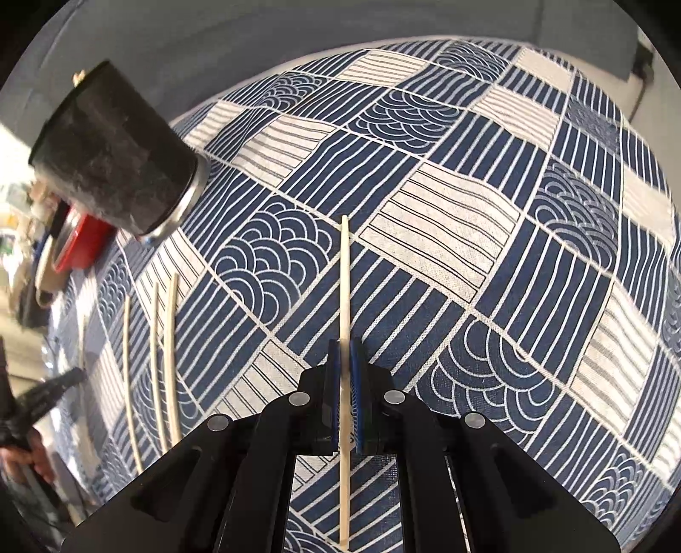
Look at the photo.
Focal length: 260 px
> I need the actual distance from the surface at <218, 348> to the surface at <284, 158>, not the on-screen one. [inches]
Roughly 5.8 inches.
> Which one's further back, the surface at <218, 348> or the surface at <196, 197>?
The surface at <196, 197>, by depth.
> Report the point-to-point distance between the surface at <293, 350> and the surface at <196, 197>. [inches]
It's about 6.6 inches.
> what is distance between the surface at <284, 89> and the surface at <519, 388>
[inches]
They're about 13.1 inches apart.
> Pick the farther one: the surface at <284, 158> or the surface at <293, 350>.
The surface at <284, 158> sits farther back.
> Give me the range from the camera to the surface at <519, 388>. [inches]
Roughly 3.9 inches from the viewpoint.
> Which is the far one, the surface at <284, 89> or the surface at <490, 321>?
Looks like the surface at <284, 89>.
